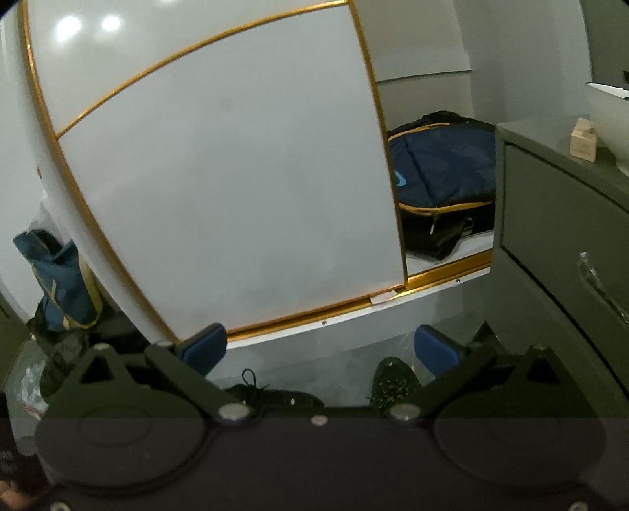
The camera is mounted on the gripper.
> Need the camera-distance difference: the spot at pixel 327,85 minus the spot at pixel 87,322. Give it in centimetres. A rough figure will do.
-27
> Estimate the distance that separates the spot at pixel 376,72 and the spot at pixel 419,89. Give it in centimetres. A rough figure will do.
16
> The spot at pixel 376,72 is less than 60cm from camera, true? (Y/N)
N.
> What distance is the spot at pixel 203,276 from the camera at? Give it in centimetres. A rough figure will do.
55
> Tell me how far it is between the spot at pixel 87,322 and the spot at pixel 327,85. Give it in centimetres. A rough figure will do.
88
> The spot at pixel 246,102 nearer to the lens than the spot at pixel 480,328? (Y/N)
Y.
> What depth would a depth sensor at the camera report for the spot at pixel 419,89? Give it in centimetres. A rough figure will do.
82
